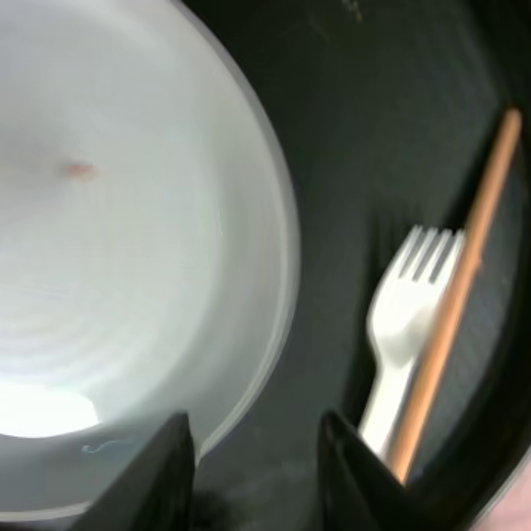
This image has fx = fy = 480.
three-part fingertip move to the wooden stick at (505, 142): Right: 8.4 centimeters, up: 3.9 centimeters, forward: 9.4 centimeters
hand lateral shift for the fork at (413, 282): Right: 5.9 centimeters
the fork at (413, 282) camera range: 18.1 centimeters
